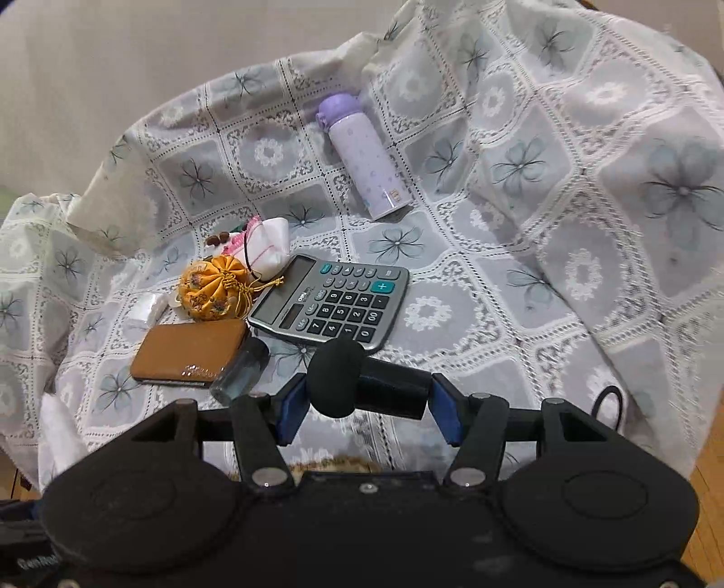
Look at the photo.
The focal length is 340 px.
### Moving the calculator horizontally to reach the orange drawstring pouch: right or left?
left

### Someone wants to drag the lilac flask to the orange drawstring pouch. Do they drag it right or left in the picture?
left

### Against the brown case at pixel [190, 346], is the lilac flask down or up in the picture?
up

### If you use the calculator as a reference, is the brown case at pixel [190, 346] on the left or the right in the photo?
left

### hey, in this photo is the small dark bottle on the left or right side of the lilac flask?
left

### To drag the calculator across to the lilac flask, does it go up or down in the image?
up

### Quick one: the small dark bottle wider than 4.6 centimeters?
no

